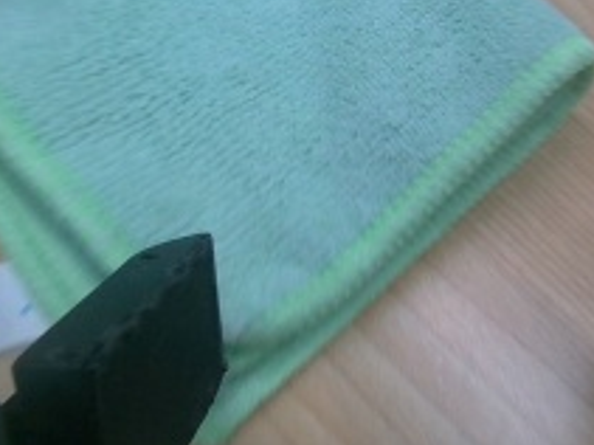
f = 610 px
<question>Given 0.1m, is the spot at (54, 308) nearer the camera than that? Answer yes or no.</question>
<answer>No</answer>
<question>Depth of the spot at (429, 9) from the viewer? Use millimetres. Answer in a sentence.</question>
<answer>From where the picture was taken, the spot at (429, 9) is about 144mm away.</answer>
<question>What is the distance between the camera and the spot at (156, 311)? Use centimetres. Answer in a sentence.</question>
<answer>The spot at (156, 311) is at a depth of 7.6cm.</answer>
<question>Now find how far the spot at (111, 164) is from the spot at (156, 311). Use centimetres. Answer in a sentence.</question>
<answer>The spot at (111, 164) lies at a distance from the spot at (156, 311) of about 6.1cm.</answer>
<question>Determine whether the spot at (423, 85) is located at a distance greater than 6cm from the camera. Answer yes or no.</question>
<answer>Yes</answer>
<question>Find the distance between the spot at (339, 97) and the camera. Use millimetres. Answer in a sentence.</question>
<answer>Looking through the camera, the spot at (339, 97) is about 142mm away.</answer>
